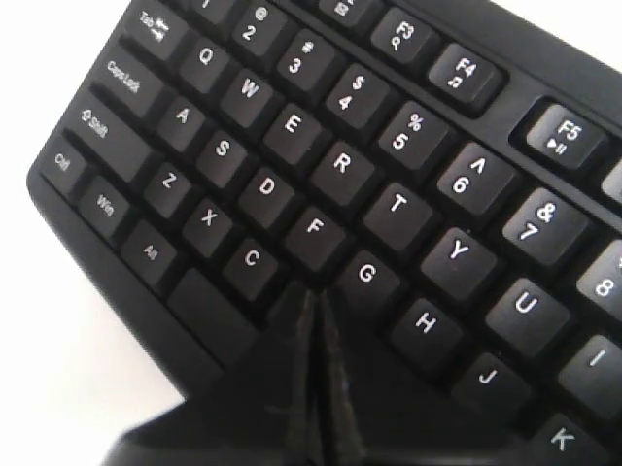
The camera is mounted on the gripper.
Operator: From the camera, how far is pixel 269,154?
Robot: ~142 millimetres
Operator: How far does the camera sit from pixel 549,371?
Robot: ~111 millimetres
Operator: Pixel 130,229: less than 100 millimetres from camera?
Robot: nope
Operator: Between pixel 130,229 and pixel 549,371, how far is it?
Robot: ~127 millimetres
